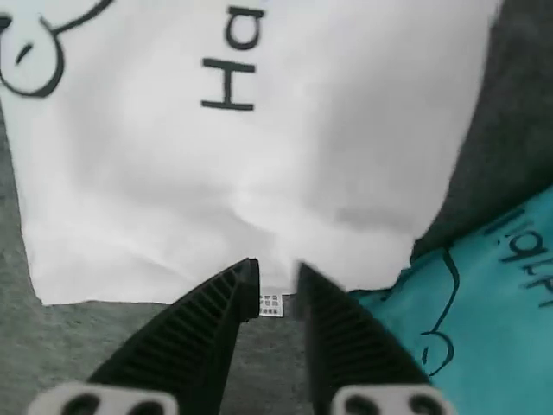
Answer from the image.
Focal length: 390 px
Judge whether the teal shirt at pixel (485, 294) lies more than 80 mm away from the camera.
yes
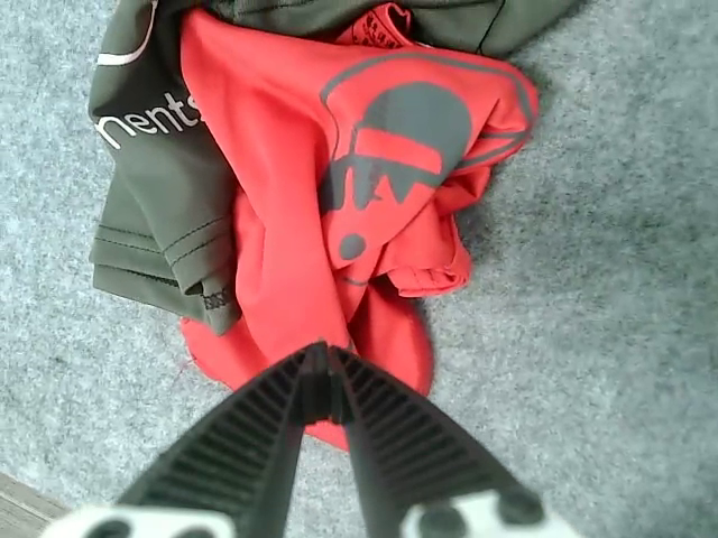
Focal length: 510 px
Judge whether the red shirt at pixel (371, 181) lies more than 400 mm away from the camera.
no
